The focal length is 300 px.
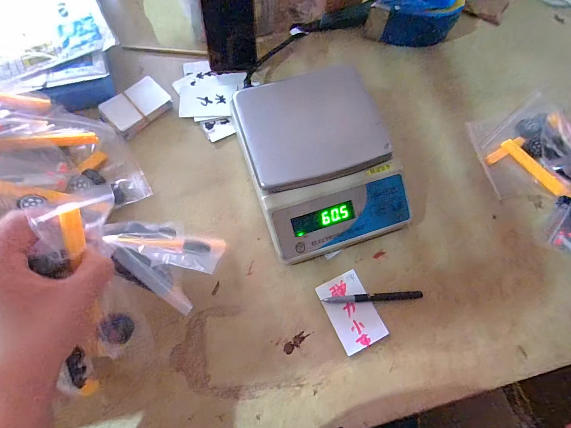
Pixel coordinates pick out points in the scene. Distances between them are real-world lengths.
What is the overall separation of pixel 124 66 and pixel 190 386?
502 millimetres

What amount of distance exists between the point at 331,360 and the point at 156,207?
1.003 feet

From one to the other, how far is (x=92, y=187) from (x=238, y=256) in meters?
0.216

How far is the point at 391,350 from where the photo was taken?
0.378 m

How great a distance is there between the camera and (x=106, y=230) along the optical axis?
1.146ft

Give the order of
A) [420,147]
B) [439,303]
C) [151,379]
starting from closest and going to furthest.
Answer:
1. [151,379]
2. [439,303]
3. [420,147]

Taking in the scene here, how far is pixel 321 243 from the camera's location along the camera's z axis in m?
0.390

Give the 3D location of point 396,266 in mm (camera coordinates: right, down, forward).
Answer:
(152, 72, 415)

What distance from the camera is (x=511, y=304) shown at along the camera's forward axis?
0.410 m

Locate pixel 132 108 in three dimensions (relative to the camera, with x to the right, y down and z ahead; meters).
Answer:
(-0.229, -0.157, 0.452)

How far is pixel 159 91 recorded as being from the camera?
469mm

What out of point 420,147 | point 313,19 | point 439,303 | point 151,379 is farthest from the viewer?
point 313,19

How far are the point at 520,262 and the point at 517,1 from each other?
60.9cm

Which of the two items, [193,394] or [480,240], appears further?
[480,240]

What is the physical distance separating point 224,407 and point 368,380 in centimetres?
17.2

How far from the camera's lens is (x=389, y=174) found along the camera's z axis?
1.288 ft

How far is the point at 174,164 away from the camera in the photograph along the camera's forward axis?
452 millimetres

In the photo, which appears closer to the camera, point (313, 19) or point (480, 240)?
point (480, 240)

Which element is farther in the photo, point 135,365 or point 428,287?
point 428,287

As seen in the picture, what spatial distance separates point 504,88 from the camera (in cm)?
51.9

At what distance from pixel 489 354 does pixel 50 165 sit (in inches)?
23.67

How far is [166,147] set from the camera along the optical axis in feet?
1.507

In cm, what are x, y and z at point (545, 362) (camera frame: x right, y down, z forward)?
(32.6, 18.6, 37.8)
